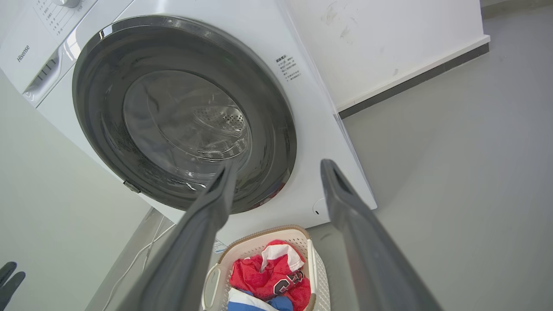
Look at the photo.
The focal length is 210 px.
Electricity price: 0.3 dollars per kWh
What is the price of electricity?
0.3 dollars per kWh
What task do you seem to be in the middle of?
I seem to be doing laundry, moving clothes between a basket and a washing machine.
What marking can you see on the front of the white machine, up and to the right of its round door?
Small dark printed text
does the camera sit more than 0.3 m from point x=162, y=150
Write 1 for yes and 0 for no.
1
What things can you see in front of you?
Washing machine, basket, clothes, floor, wall, cable
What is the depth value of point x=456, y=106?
0.751 m
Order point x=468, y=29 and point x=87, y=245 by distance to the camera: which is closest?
point x=468, y=29
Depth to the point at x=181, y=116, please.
0.507 m
